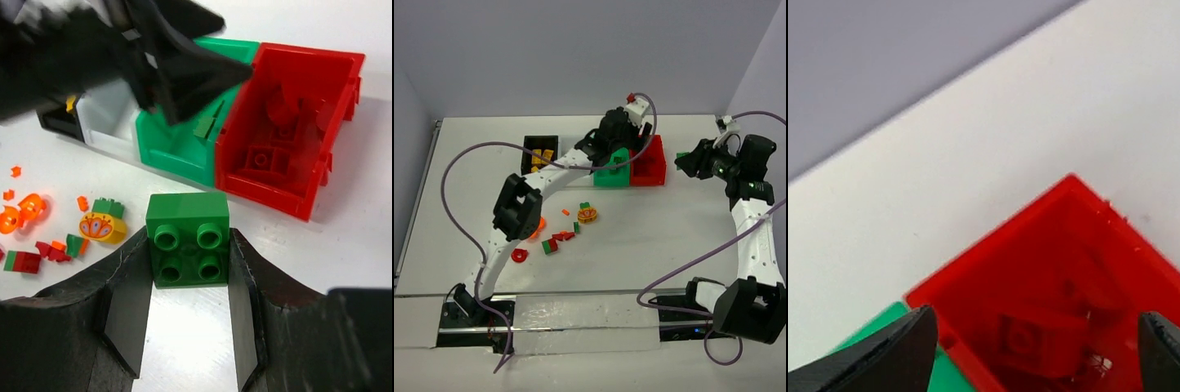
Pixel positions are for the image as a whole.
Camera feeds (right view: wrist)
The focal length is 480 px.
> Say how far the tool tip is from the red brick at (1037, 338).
Around 12.3 cm to the red brick at (1037, 338).
